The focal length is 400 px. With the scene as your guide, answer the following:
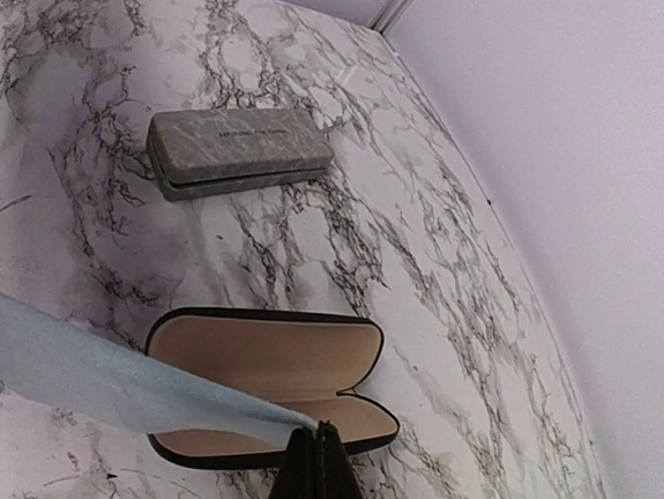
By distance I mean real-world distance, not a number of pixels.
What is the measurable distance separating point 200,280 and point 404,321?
0.187m

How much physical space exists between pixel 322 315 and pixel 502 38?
0.572m

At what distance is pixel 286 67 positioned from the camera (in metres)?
0.469

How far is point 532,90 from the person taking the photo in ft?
1.736

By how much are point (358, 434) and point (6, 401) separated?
211mm

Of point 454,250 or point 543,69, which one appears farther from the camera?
point 543,69

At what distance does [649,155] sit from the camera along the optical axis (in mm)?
401

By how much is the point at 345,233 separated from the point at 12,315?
0.307 m

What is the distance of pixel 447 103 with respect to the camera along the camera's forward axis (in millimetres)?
657

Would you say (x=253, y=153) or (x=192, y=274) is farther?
(x=253, y=153)

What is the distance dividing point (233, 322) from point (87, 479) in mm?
130

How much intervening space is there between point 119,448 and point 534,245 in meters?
0.573

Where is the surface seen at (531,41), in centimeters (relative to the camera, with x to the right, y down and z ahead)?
(31.9, -32.4, 51.7)

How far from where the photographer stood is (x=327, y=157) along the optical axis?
1.169 feet

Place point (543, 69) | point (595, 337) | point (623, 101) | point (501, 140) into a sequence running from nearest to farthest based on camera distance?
point (623, 101)
point (595, 337)
point (543, 69)
point (501, 140)

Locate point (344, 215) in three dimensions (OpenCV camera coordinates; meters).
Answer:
(0.012, -0.033, 0.384)

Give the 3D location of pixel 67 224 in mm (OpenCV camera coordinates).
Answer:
(-183, -17, 234)

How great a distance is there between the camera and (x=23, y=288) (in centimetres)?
19.7

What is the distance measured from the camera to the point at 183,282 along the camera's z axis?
10.38 inches

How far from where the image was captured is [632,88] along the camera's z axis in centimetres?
40.7

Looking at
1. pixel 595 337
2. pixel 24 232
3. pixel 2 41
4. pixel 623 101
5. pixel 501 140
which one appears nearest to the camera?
pixel 24 232

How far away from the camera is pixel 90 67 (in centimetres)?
30.7
